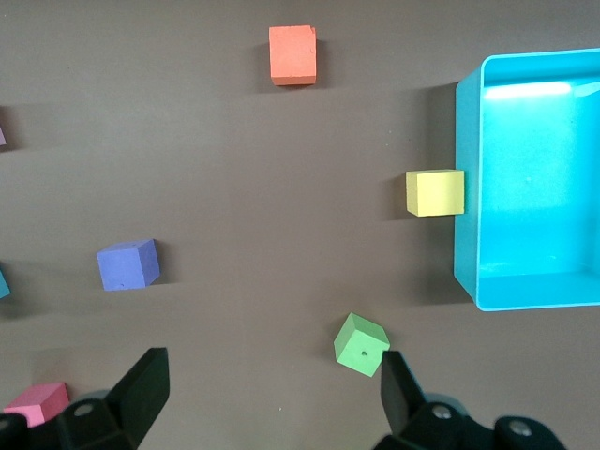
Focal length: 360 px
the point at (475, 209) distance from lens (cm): 46.3
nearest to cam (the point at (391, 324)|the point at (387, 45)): point at (387, 45)
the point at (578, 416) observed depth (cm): 61.3
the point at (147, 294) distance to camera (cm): 58.8
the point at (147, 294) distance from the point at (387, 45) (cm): 52.9
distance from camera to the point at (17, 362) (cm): 61.6
